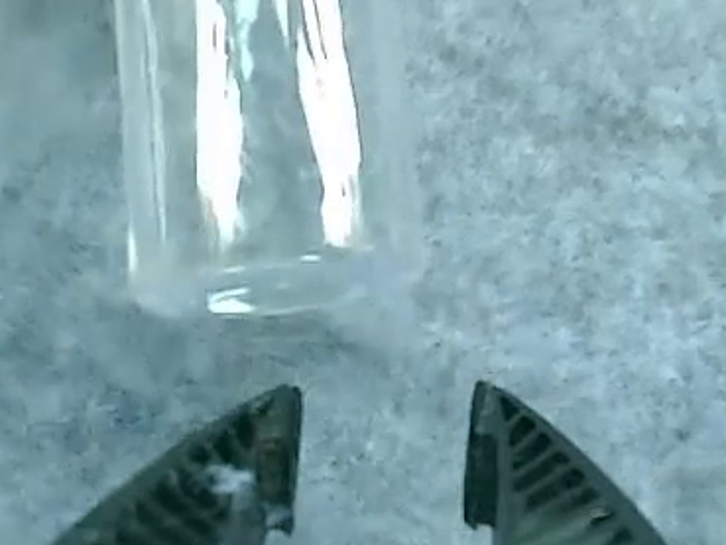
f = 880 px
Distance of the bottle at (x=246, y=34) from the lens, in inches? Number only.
6.0
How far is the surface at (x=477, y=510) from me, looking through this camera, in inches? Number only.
4.6
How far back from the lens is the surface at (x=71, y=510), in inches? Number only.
5.5
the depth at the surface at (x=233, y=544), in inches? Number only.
3.9
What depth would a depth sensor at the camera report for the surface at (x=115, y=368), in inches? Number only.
5.6
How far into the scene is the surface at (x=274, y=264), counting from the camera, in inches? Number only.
5.8
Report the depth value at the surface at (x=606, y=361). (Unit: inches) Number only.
6.1
